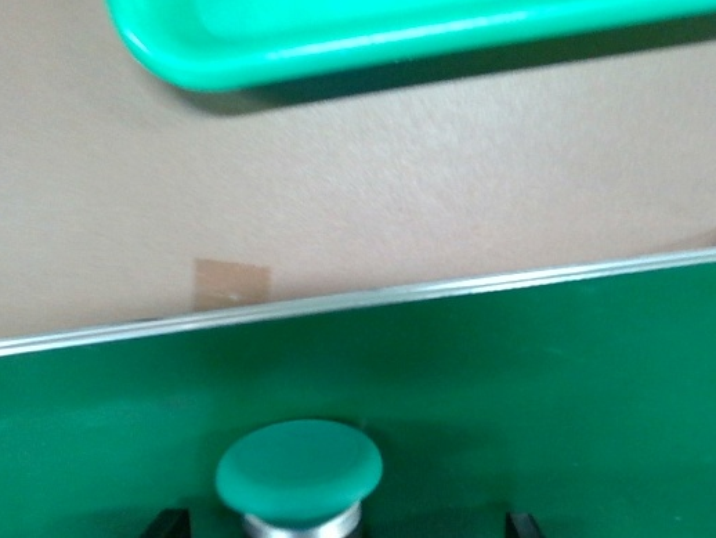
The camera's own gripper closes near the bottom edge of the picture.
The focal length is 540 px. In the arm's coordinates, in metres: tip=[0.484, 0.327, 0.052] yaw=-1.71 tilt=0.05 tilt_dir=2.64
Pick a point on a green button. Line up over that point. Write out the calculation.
Green button: at (293, 473)
Going straight down, the gripper lands at: (352, 526)
Error right in the image ≈ -0.011 m
Error up in the image ≈ 0.031 m
Image right, in the arm's axes = (cos(yaw), sin(yaw)) = (cos(-1.71), sin(-1.71)) = (-0.139, -0.990)
Image up, in the arm's axes = (-sin(yaw), cos(yaw)) = (0.990, -0.139)
Move = error right × image right + error up × image up = -0.011 × (-0.139, -0.990) + 0.031 × (0.990, -0.139) = (0.032, 0.007) m
New position = tip + move = (0.484, 0.327) + (0.032, 0.007) = (0.516, 0.334) m
Distance to move = √(0.032² + 0.007²) = 0.033 m
Lined up to begin with (within 0.02 m)? 0.033 ≥ 0.02, so no
